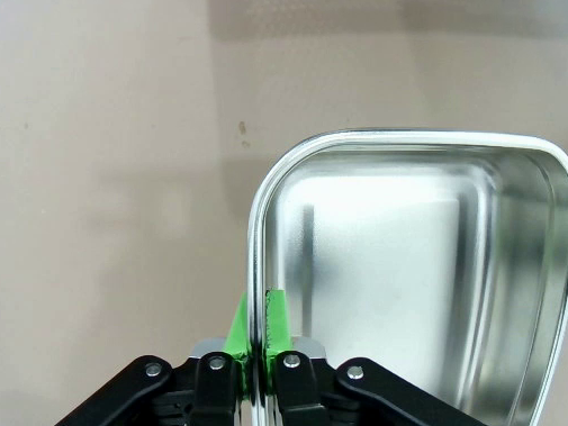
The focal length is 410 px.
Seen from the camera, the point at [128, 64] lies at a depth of 31 cm.
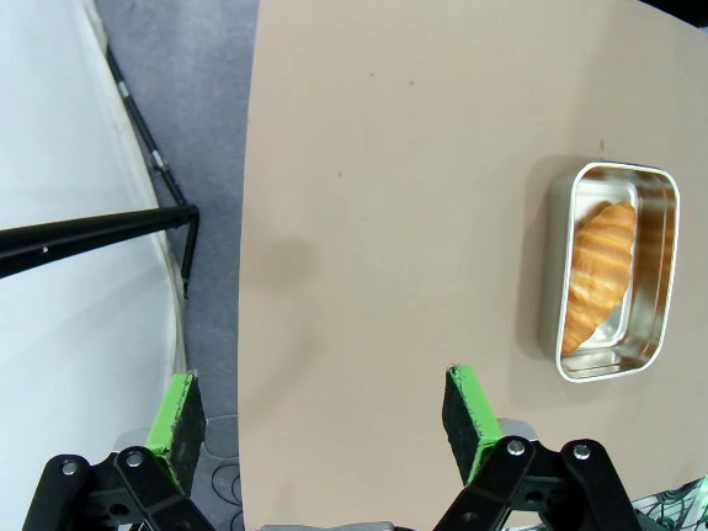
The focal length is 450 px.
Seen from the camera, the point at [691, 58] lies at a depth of 35 cm.
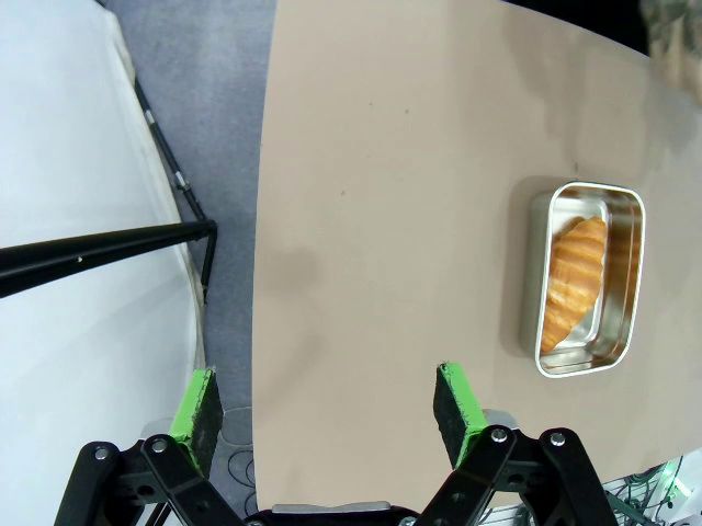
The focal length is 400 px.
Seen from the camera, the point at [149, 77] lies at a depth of 105 cm.
